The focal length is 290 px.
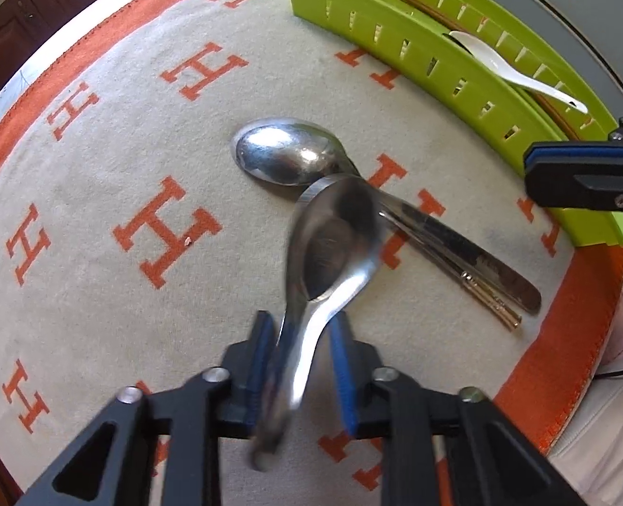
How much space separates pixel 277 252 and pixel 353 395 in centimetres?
7.9

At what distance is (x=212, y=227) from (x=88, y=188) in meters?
0.092

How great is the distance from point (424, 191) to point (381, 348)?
0.273ft

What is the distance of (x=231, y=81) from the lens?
0.504ft

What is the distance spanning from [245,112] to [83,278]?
134mm

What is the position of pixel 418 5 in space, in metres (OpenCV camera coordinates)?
(0.097, -0.216, 0.174)

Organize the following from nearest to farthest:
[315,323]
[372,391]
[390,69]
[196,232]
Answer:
[372,391] < [315,323] < [196,232] < [390,69]

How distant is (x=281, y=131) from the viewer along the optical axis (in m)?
0.140

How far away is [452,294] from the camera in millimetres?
135

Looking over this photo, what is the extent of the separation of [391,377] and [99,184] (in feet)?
0.587

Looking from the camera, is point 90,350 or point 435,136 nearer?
point 90,350

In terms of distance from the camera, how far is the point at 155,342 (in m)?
0.124

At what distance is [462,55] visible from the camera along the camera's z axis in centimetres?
11.3

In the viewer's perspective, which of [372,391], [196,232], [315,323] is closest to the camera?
[372,391]

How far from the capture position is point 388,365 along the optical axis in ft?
0.418

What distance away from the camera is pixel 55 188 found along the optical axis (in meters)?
0.136

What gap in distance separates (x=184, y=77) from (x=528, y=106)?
8.20 inches

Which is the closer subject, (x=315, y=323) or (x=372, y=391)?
(x=372, y=391)

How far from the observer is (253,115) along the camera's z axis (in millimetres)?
149

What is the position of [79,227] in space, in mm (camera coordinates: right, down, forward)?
(-138, -13, 132)

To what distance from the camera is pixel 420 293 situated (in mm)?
135

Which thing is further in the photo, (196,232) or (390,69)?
(390,69)

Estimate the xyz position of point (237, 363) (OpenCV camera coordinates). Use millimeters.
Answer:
(-23, 35, 85)
